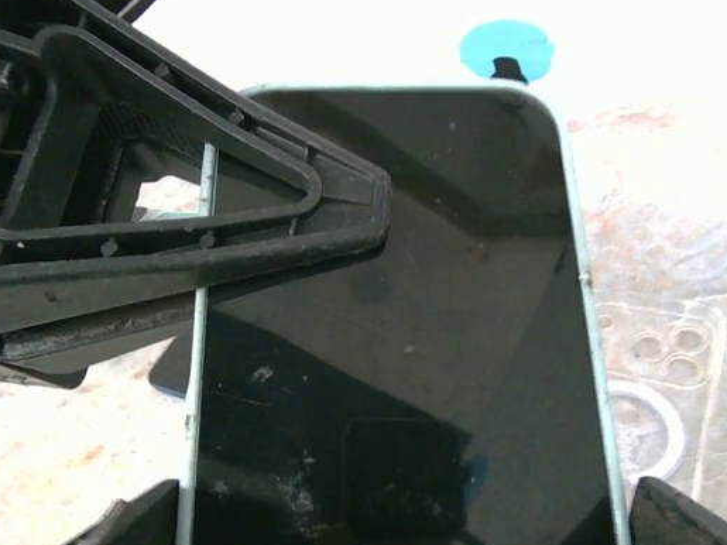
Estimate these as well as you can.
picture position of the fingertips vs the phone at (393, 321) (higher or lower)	lower
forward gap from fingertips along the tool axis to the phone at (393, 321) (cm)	1.8
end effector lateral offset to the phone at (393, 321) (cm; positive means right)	-0.3
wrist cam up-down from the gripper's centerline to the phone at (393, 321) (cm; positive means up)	+2.7
